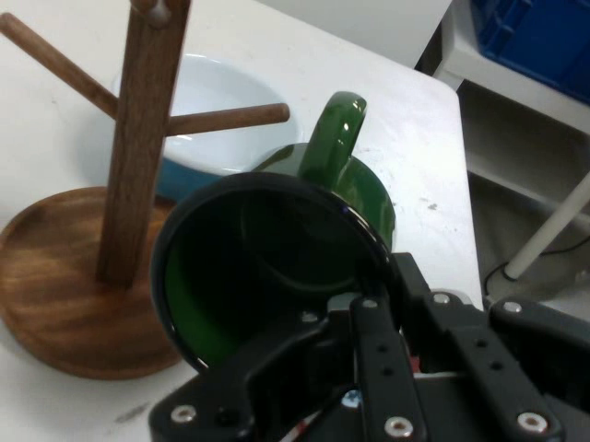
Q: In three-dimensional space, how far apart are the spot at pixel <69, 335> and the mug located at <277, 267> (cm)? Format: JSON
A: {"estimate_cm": 14.4}
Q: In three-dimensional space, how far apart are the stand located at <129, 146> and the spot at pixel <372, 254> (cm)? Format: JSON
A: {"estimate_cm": 15.0}
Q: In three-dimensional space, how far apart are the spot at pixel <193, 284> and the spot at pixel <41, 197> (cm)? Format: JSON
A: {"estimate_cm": 22.1}
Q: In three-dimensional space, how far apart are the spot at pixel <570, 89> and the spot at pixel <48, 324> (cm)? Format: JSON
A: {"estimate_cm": 113.1}
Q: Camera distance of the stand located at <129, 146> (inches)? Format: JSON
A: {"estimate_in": 10.7}
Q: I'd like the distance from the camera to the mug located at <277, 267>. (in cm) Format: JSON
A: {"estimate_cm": 24.7}
